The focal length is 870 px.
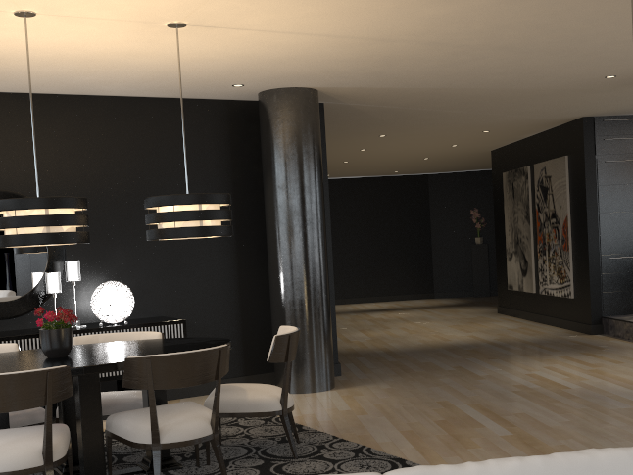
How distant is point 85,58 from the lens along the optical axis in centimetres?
619

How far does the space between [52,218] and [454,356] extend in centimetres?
580

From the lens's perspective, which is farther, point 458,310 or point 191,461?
point 458,310

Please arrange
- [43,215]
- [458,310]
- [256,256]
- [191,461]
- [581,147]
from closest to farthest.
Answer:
[43,215], [191,461], [256,256], [581,147], [458,310]

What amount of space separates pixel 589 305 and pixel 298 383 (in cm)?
479

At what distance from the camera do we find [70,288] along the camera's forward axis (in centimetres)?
742

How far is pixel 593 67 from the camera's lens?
7.59 meters

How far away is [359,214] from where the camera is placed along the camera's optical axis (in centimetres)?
1882

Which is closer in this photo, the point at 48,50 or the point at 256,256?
the point at 48,50

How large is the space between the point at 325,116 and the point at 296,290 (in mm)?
2606

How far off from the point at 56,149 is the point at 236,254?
1869 millimetres

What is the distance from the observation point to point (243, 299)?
8.18 meters

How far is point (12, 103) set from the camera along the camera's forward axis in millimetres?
7267

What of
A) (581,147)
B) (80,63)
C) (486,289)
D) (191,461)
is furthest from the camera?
(486,289)

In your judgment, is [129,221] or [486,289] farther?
[486,289]

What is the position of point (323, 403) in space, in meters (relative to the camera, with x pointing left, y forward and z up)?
(-0.06, 7.17, -1.39)

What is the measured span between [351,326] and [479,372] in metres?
5.45

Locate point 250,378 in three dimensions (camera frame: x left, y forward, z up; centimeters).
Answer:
(63, 816, -134)

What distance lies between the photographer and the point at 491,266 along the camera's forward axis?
738 inches

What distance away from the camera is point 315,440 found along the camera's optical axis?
577 cm

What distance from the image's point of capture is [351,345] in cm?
1120

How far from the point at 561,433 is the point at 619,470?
12.6 feet

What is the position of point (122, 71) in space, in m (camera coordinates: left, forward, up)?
(1.47, 6.69, 1.26)
